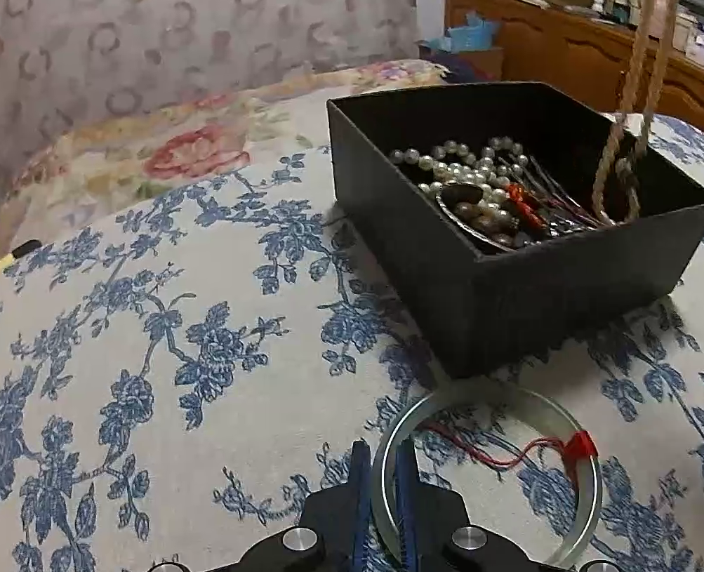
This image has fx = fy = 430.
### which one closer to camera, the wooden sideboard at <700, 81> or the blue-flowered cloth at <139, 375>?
The blue-flowered cloth, it seems.

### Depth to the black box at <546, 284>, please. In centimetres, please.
Close to 11.6 cm.

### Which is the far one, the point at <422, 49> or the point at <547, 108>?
The point at <422, 49>, by depth.

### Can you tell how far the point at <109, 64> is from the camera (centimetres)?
The depth is 146.2 cm.

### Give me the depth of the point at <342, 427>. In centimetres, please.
Depth: 13.4 cm.

